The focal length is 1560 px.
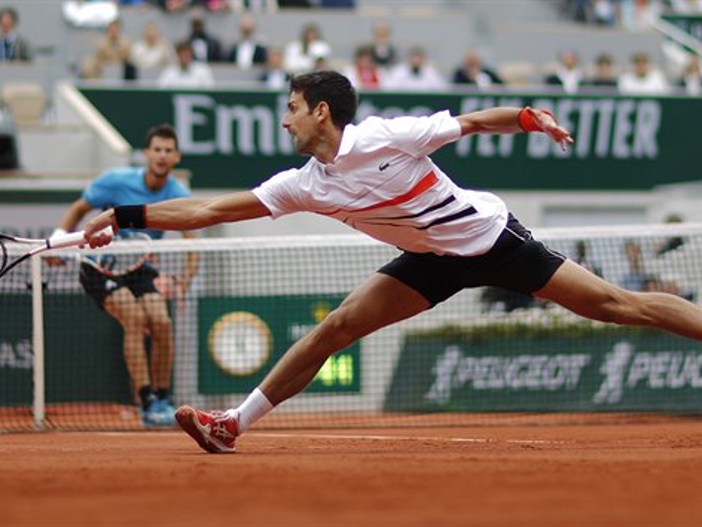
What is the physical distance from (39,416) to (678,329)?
19.9ft

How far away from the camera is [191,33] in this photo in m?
22.2

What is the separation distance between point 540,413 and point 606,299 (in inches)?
223

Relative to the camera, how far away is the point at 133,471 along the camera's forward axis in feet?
23.8

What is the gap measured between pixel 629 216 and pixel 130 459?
48.1 ft

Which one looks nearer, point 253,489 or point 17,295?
point 253,489

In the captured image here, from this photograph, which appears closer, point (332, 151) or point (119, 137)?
point (332, 151)

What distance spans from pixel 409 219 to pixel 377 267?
235 inches

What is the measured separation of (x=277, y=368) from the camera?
8.74 meters

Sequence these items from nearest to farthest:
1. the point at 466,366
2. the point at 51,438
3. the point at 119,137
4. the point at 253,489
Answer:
the point at 253,489 < the point at 51,438 < the point at 466,366 < the point at 119,137

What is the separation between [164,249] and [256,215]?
4694 mm

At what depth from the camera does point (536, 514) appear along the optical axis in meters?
5.49

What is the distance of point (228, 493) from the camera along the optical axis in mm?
6176

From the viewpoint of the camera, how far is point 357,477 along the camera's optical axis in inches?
267

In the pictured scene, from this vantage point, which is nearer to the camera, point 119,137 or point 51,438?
point 51,438

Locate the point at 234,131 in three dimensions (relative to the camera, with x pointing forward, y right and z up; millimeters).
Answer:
(19967, -1489, 1679)

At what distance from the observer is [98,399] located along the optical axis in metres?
13.5

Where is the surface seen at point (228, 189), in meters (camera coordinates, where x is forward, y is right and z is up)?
(20.12, -1.58, 0.95)

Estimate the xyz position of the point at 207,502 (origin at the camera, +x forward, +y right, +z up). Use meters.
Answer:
(5.92, -0.54, -0.90)

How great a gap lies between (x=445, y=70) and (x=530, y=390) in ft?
36.1

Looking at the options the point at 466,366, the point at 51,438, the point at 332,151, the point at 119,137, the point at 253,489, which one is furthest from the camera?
the point at 119,137

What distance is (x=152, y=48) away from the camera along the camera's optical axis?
70.7ft

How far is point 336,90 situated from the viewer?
813 centimetres
